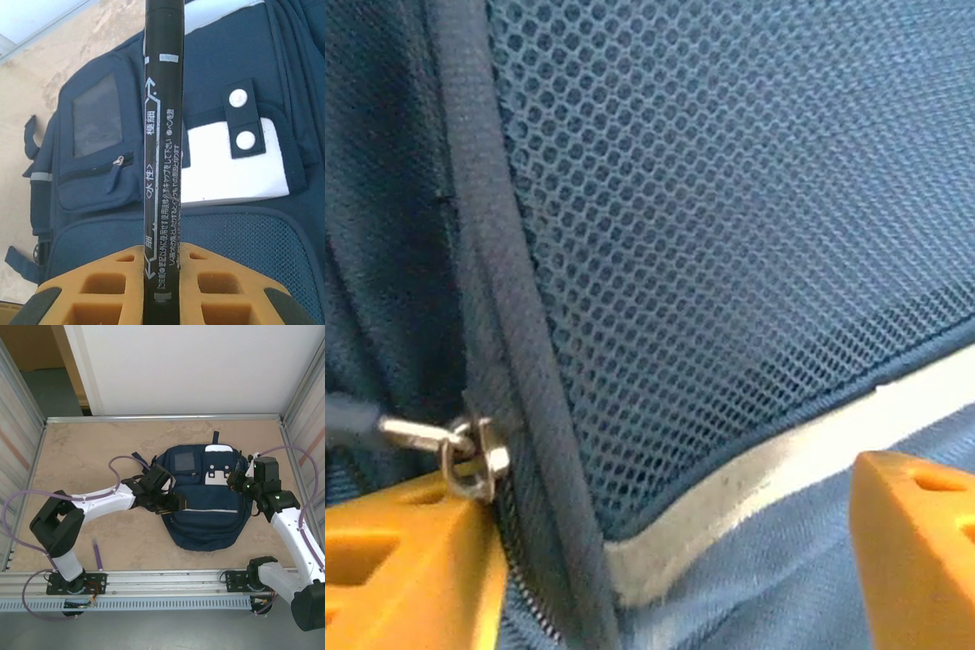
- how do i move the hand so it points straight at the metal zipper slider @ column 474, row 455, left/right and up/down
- 2.3 cm left and 1.8 cm up
